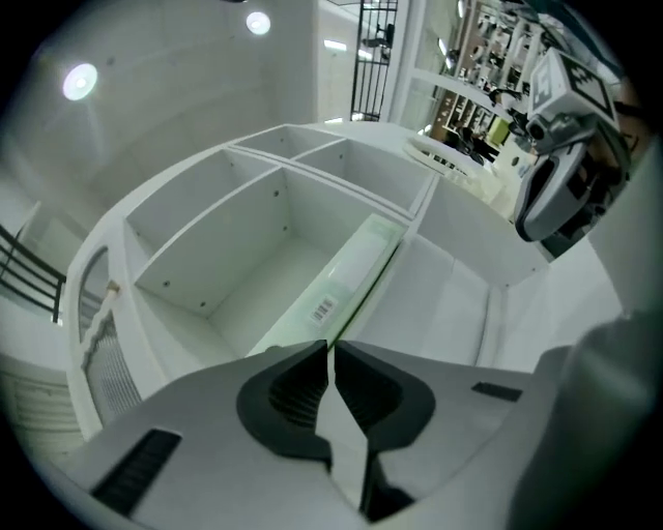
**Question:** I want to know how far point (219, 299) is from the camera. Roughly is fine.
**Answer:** Approximately 37 cm.

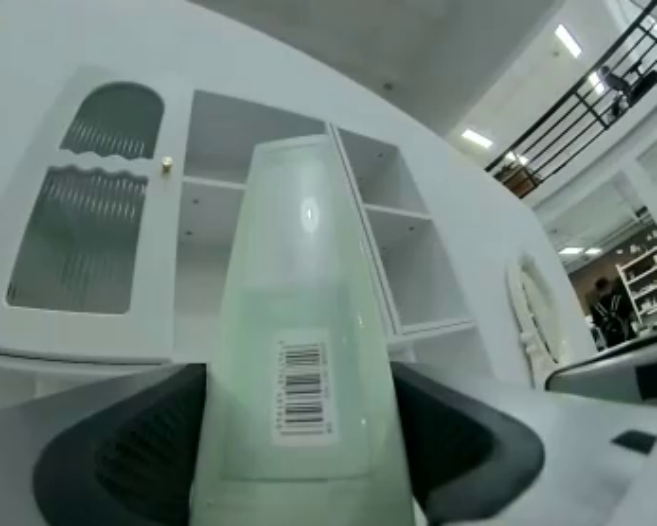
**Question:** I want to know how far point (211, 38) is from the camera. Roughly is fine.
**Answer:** Approximately 119 cm.

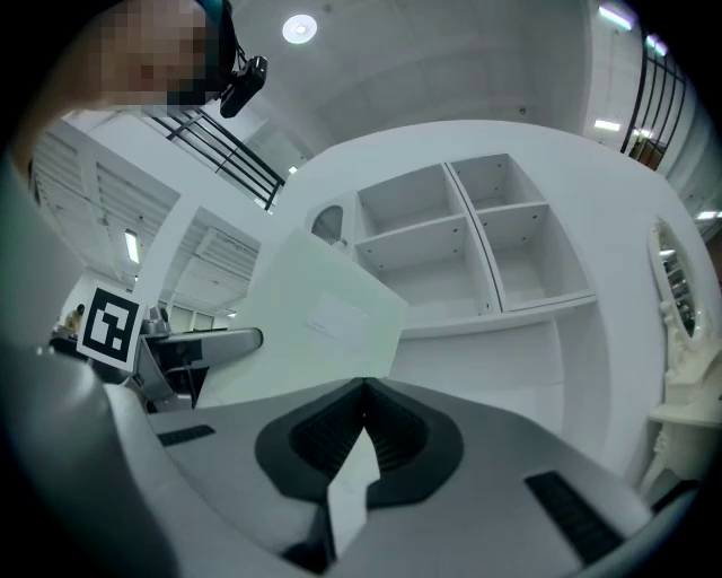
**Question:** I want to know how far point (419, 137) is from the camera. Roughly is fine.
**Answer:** Approximately 112 cm.

